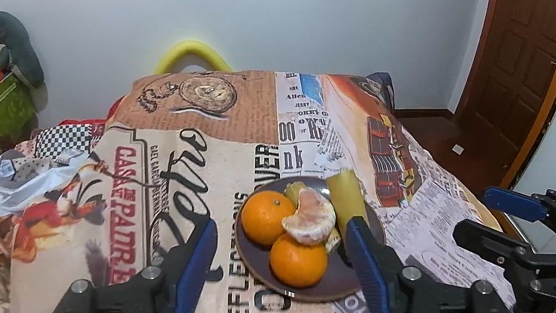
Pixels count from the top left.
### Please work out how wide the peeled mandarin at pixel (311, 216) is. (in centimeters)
around 4 centimeters

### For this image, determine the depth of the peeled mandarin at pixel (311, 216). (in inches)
around 11 inches

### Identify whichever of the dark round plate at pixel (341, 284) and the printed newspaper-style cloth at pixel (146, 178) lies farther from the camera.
the printed newspaper-style cloth

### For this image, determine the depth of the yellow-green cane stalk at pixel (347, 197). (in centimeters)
around 29 centimeters

